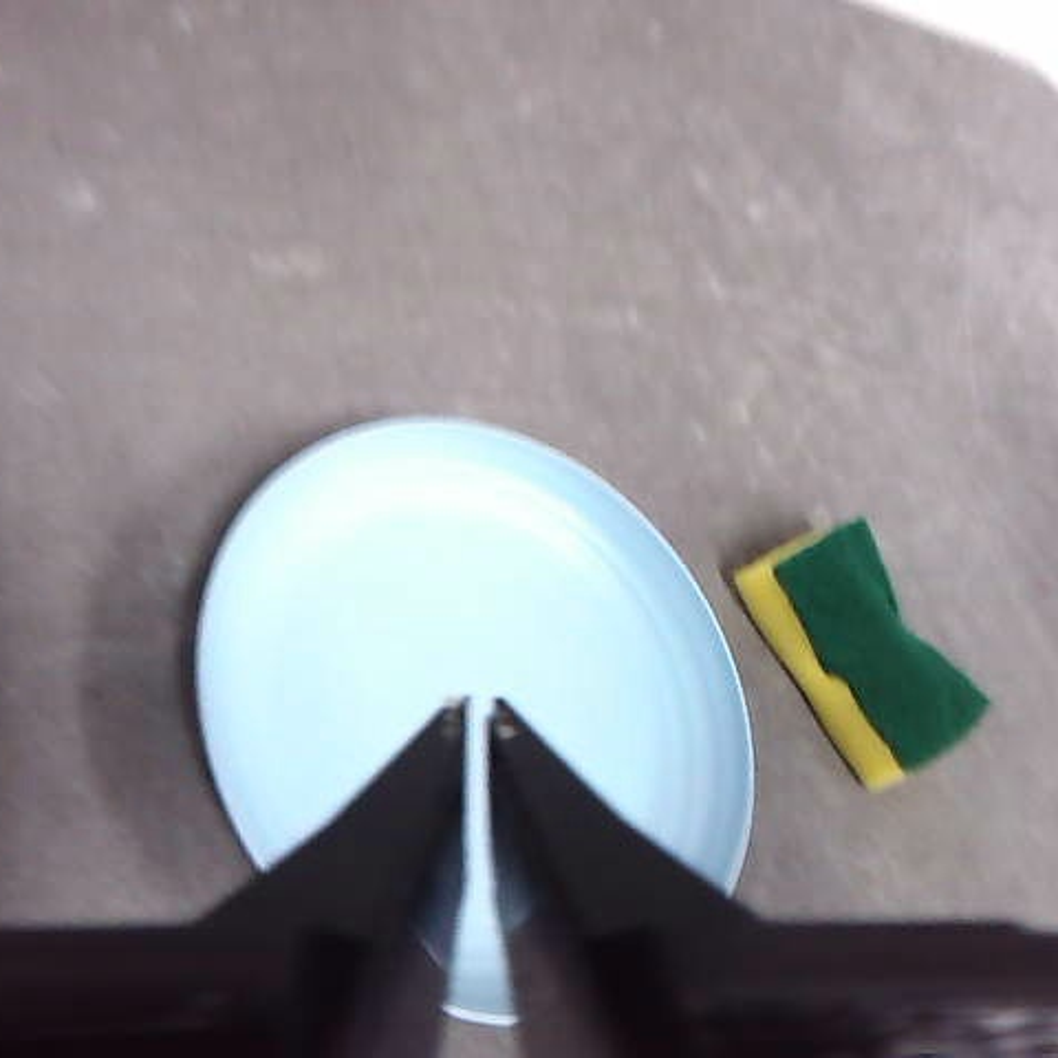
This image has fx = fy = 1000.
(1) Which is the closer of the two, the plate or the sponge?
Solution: the plate
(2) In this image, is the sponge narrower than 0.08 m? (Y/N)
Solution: Y
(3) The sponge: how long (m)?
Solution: about 0.102 m
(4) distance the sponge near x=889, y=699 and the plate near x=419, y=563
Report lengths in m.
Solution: about 0.205 m
